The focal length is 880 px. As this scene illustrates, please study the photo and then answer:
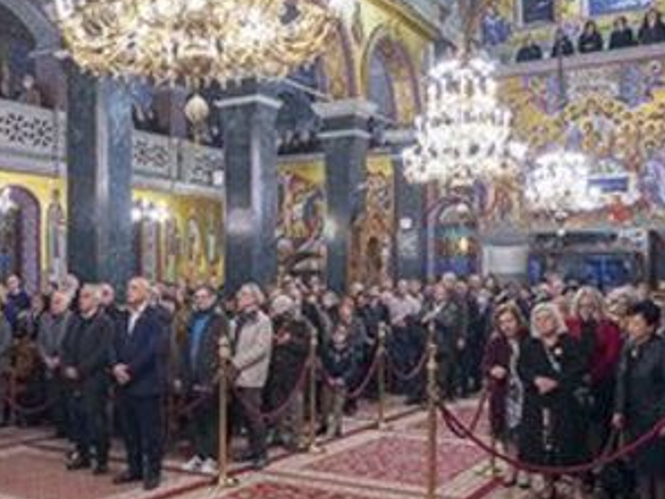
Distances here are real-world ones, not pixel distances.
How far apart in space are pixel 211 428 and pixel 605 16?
662 inches

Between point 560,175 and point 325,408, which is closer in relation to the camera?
point 325,408

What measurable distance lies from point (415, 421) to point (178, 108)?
14422mm

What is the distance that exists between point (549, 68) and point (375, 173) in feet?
14.5

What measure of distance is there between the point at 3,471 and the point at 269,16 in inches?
176

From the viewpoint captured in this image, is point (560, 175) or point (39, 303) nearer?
point (39, 303)

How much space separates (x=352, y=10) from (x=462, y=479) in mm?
9190

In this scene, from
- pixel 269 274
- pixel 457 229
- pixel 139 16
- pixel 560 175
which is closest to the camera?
pixel 139 16

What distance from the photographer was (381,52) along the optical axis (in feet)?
57.0

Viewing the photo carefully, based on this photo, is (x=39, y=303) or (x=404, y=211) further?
(x=404, y=211)

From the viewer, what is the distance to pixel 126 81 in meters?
10.1

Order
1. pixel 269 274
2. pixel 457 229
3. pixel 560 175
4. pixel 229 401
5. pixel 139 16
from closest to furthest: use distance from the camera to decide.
pixel 139 16 → pixel 229 401 → pixel 269 274 → pixel 560 175 → pixel 457 229

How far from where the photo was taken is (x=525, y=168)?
21.6 metres

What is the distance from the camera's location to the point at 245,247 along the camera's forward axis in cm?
1225

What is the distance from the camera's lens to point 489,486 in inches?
304

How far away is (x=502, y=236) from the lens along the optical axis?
21730 mm

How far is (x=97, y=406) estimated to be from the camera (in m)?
7.60

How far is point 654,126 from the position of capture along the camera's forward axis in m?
21.2

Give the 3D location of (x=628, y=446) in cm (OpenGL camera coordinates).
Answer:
(185, -131, -636)

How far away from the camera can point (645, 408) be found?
6920mm

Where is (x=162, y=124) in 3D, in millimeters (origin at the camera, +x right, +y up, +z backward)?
(-4407, 3223, -22535)

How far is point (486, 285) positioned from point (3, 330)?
9.11 metres

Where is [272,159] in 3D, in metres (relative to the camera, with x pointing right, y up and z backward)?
(-0.91, 1.25, -12.63)
